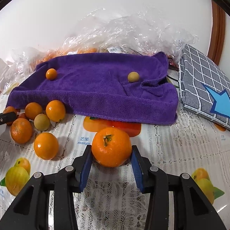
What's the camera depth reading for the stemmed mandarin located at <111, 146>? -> 96 mm
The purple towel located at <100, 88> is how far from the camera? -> 205 mm
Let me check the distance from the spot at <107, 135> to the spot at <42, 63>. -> 322 mm
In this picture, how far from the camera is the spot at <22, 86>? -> 186 mm
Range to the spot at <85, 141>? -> 134 mm
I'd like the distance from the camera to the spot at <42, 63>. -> 255 mm
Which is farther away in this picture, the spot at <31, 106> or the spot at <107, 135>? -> the spot at <31, 106>
